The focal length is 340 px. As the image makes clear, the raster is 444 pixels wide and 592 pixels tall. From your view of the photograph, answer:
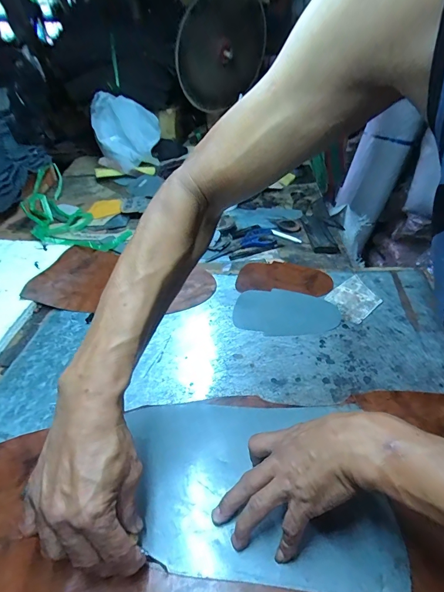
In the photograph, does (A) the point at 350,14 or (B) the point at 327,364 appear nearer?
(A) the point at 350,14

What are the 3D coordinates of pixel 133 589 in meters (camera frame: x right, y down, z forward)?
(-0.075, 0.248, 0.286)

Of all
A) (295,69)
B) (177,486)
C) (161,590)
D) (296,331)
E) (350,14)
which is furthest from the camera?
(296,331)

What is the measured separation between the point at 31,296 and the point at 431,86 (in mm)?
603

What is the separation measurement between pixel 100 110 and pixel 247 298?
0.935 meters

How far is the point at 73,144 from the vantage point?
1.363m

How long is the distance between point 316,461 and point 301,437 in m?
0.028

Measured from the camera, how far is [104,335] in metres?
0.290

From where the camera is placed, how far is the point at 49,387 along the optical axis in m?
0.457

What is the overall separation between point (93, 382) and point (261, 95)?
266 mm

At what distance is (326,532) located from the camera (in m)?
0.311

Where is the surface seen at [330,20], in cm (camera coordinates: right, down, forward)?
(6.8, -17.2, 21.1)

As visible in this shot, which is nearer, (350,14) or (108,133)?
(350,14)

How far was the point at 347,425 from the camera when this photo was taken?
269 mm

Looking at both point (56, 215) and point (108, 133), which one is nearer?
point (56, 215)

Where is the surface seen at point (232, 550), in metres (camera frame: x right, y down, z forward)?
(0.010, 0.230, 0.305)

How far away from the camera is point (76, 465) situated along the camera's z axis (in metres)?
0.253

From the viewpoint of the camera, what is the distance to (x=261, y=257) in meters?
0.716

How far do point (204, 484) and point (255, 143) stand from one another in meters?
0.331

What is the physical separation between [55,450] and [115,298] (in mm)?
130

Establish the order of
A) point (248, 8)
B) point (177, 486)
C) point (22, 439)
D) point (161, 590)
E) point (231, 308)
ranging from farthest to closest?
1. point (248, 8)
2. point (231, 308)
3. point (22, 439)
4. point (177, 486)
5. point (161, 590)

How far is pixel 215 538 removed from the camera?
1.028ft

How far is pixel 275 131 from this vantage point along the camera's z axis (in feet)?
0.872
